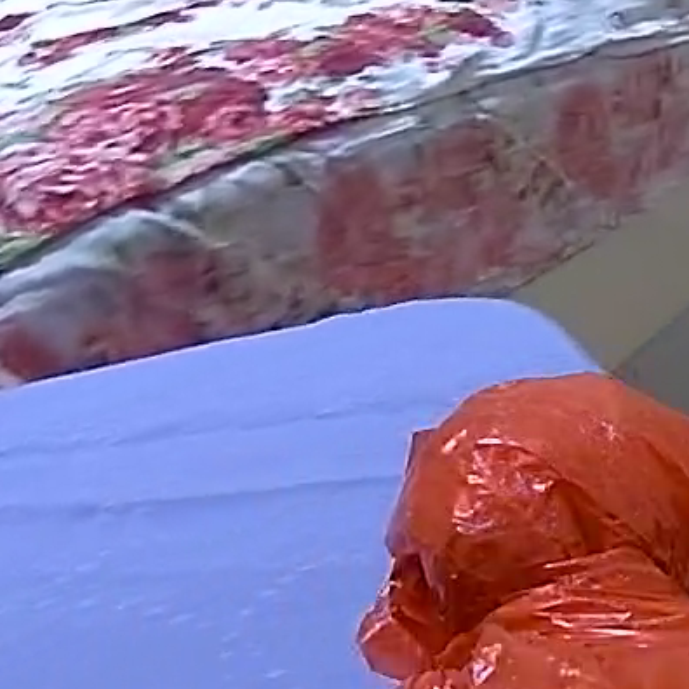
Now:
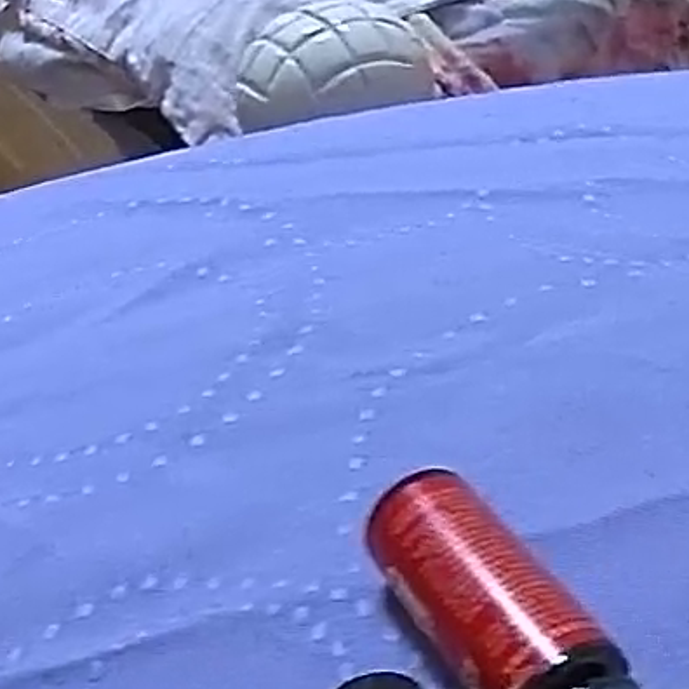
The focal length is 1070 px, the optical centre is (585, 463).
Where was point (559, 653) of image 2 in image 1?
out of view
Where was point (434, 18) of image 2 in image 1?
out of view
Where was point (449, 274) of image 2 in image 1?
out of view
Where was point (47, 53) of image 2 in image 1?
out of view
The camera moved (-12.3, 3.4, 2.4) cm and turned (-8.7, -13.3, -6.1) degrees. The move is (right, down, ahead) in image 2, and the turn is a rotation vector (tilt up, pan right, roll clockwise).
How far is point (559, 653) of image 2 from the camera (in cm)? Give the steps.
Same point in image 1: out of view, so can't triangulate
Depth by eye: about 16.4 cm
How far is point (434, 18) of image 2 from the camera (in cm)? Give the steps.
Same point in image 1: out of view, so can't triangulate
Depth by eye: about 49.8 cm
